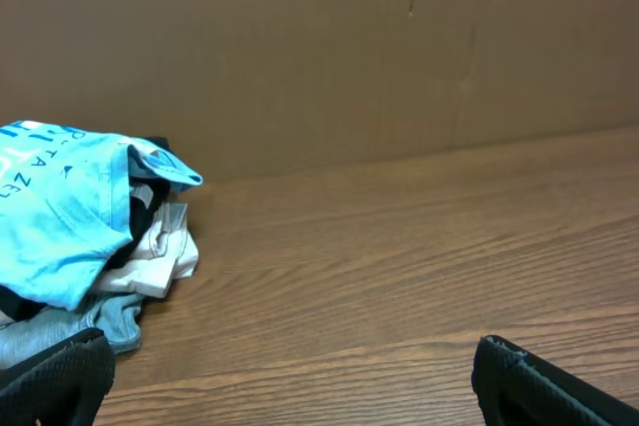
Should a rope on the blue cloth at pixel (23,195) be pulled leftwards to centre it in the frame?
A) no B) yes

A

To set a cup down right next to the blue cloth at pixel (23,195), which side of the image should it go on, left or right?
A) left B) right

A

